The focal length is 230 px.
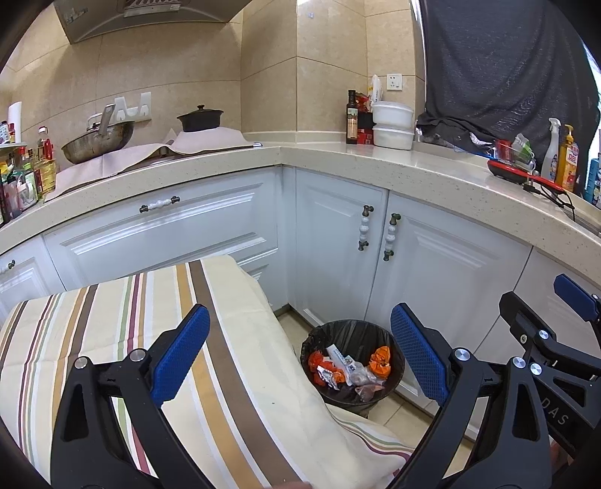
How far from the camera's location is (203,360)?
276mm

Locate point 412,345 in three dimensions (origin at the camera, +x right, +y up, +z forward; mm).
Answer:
(48, -44, 85)

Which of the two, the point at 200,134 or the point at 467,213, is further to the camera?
the point at 200,134

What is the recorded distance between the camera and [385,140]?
2.712 feet

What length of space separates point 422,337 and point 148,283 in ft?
1.694

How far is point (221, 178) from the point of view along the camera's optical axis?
0.640m

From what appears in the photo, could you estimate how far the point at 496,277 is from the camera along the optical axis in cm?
33.1

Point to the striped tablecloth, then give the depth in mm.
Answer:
(124, 339), 282 mm

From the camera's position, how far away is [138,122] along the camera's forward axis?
30.67 inches

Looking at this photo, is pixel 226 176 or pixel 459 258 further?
pixel 226 176

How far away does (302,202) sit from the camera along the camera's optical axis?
0.749 m

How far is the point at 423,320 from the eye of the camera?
1.655 ft

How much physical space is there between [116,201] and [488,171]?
1152mm

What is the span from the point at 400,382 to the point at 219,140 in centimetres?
101.8

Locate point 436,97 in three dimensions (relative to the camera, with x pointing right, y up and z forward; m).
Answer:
(0.623, 0.671, 0.782)

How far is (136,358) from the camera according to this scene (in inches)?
2.43

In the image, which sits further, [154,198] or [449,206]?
[154,198]

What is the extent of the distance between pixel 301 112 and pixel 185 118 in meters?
0.453

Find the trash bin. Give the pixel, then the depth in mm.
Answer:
(353, 363), 583 mm
